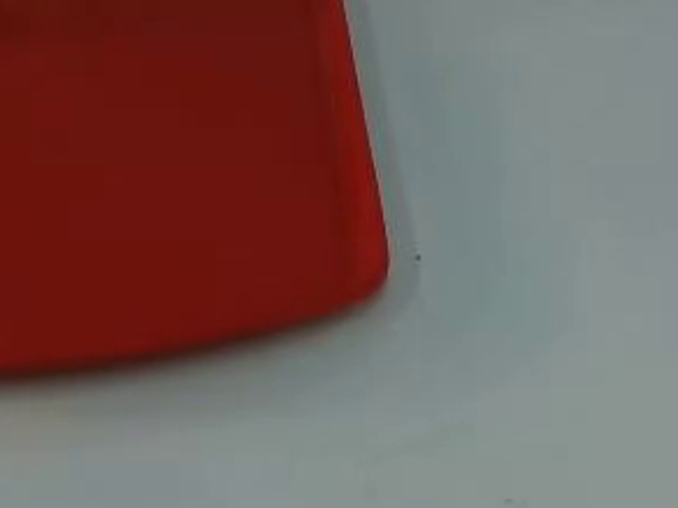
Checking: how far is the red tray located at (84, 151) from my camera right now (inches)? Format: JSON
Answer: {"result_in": 22.8}
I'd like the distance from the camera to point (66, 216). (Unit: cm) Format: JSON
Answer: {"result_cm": 55.3}
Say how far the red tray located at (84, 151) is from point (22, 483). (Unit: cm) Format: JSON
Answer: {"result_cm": 16.3}
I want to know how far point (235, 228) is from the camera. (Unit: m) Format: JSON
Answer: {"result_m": 0.546}
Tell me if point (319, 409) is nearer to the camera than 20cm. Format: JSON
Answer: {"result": false}
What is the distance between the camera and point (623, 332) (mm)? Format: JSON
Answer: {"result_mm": 508}
